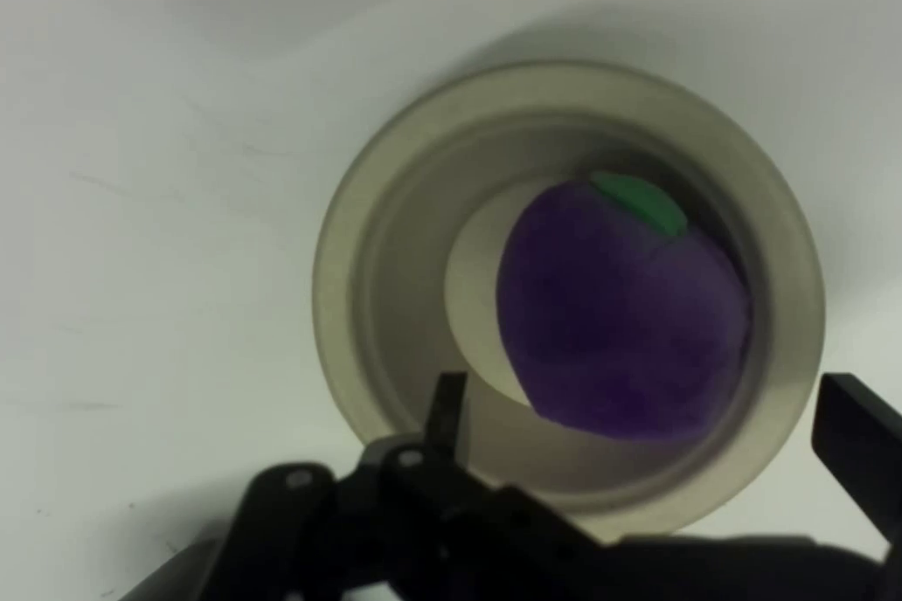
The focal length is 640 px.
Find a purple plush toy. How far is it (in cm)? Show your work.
Position in the image: (624, 323)
Edge pixels: (500, 270), (738, 374)
Span in pixels = √((738 − 500)² + (374 − 270)²) = 260 px
Physical span ≈ 7.4 cm
Depth = focal length × physical span / span in pixels = 640 × 7.4 / 260 = 18.2 cm
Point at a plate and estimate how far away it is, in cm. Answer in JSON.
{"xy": [340, 279], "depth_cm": 21.5}
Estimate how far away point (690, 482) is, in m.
0.203
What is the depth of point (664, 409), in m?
0.176
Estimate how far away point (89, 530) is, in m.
0.324
